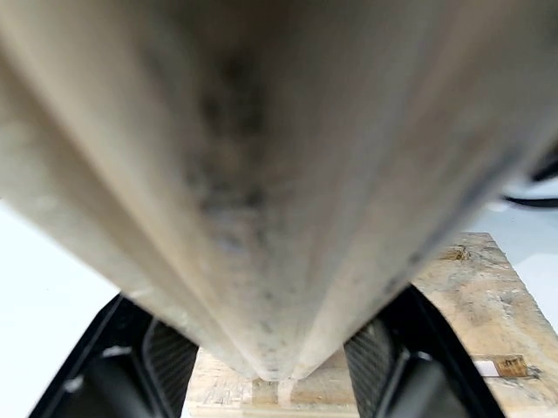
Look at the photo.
Operator: How far from the camera would you say the spot at (101,131) is? Use a full sentence.
Robot: The picture puts the spot at (101,131) at a depth of 3.2 cm.
Operator: Of the spot at (133,36) and the spot at (45,320), which lies nearer to the camera? Use a full sentence.
Robot: Between the spot at (133,36) and the spot at (45,320), the one closer to the camera is the spot at (133,36).
Operator: Judging from the image, how far is the spot at (149,26) from the spot at (241,49)? Reply in plain English.
Robot: Straight-line distance, the spot at (149,26) to the spot at (241,49): 0.9 cm.
Operator: distance camera the spot at (488,129)
Use a full sentence.
Robot: The spot at (488,129) is at a depth of 3.6 cm.
Operator: What depth does the camera see the spot at (241,49) at? Use a full sentence.
Robot: The distance between the lens and the spot at (241,49) is 2.7 cm.
